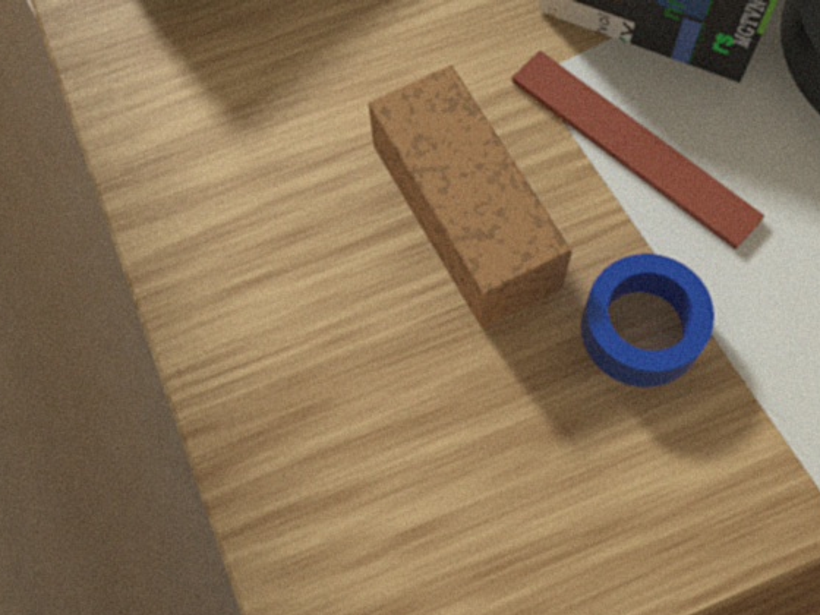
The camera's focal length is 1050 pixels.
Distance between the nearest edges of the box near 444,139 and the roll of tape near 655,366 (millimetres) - 11 mm
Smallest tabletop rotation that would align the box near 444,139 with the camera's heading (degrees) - 23°
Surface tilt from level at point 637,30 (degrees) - 90°
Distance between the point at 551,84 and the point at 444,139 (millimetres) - 71 mm
